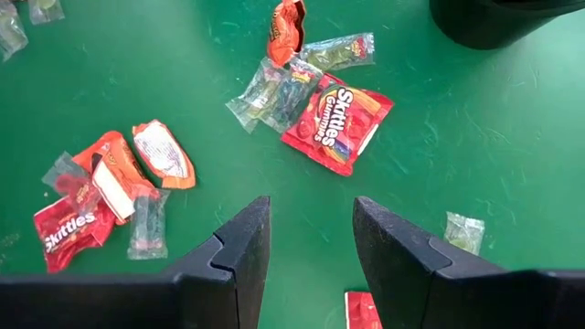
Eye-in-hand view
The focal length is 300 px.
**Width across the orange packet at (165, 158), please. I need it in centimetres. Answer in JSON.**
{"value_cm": 3.5}

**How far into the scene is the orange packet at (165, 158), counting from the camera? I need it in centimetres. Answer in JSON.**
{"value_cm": 29.3}

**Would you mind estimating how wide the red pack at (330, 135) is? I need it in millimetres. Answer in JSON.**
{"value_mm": 69}

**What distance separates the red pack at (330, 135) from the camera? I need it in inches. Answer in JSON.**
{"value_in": 11.2}

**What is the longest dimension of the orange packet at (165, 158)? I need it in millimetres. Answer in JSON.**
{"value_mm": 82}

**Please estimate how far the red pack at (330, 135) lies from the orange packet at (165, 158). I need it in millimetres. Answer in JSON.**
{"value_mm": 162}

